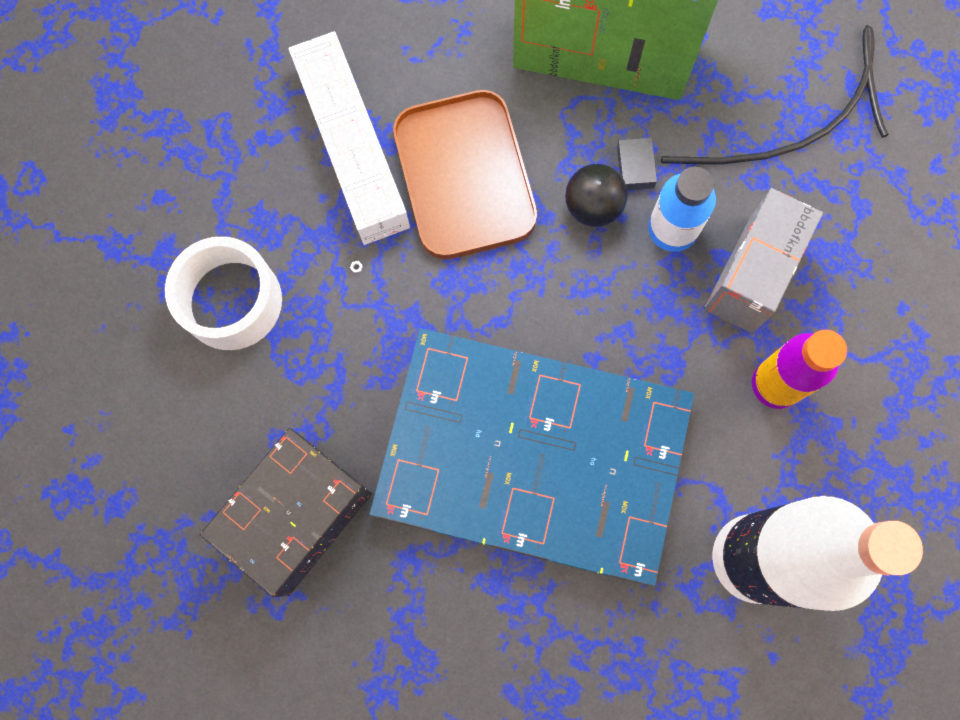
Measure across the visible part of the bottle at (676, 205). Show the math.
Real size ≈ 4.5 cm
Opposite edges: (659, 197), (707, 220)
Apparent size = √((707 - 659)² + (220 - 197)²) = 53 px
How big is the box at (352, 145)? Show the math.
Real size ≈ 20.0 cm
Opposite edges: (312, 39), (387, 235)
Apparent size = √((387 - 312)² + (235 - 39)²) = 210 px
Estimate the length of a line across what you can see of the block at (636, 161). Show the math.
Real size ≈ 4.8 cm
Opposite edges: (634, 139), (639, 189)
Apparent size = √((639 - 634)² + (189 - 139)²) = 50 px
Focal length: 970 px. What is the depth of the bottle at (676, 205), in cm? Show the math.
Distance from the camera = focal length × real size / apparent size = 970 × 4.5 / 53 = 82.4 cm
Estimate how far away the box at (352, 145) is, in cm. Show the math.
Distance from the camera = focal length × real size / apparent size = 970 × 20.0 / 210 = 92.4 cm
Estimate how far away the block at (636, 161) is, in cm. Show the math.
Distance from the camera = focal length × real size / apparent size = 970 × 4.8 / 50 = 93.1 cm
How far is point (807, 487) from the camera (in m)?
0.848
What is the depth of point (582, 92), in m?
0.936
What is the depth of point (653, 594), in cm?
83.1
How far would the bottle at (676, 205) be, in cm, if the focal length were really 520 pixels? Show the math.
Distance from the camera = focal length × real size / apparent size = 520 × 4.5 / 53 = 44.2 cm
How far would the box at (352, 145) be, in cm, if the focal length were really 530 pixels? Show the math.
Distance from the camera = focal length × real size / apparent size = 530 × 20.0 / 210 = 50.5 cm
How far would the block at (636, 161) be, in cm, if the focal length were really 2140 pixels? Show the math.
Distance from the camera = focal length × real size / apparent size = 2140 × 4.8 / 50 = 205.4 cm
